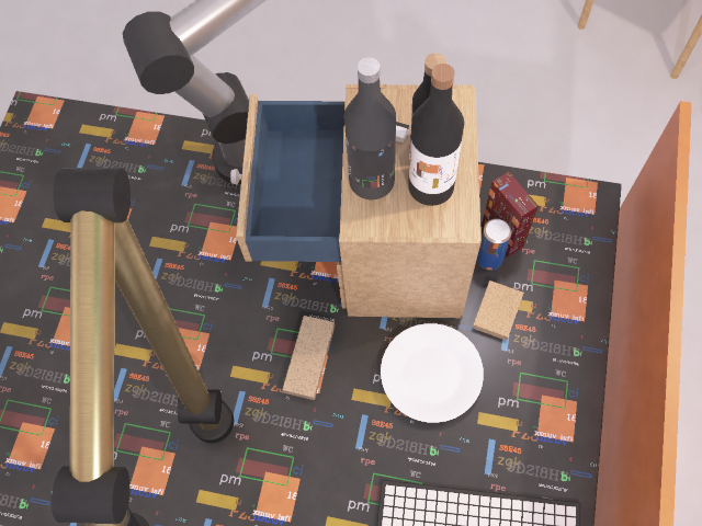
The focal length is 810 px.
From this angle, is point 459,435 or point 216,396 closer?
point 216,396

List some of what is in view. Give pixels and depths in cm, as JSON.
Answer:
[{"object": "plate", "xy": [431, 373], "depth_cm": 156.6}, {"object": "bottle", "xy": [436, 141], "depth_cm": 115.5}, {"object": "box", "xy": [308, 357], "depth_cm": 156.9}]

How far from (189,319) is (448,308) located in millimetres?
519

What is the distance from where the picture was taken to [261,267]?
1.68 m

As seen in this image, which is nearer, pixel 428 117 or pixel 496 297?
pixel 428 117

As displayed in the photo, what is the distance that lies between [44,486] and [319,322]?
23.48 inches

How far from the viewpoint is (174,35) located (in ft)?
4.50

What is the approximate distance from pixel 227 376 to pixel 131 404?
0.631ft

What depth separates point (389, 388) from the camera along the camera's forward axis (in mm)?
1541

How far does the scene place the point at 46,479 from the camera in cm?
151.5

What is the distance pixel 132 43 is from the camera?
1363 mm

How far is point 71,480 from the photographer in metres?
0.87

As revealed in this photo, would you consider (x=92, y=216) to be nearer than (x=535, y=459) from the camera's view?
Yes

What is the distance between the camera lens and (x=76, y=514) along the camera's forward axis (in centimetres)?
86.8

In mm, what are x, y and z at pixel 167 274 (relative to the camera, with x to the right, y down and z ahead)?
(-380, 24, 1677)

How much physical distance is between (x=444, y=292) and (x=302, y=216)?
11.66 inches

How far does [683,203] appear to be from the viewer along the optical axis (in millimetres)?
1376

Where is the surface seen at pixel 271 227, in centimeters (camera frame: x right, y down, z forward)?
(-14.2, -6.4, 144.6)
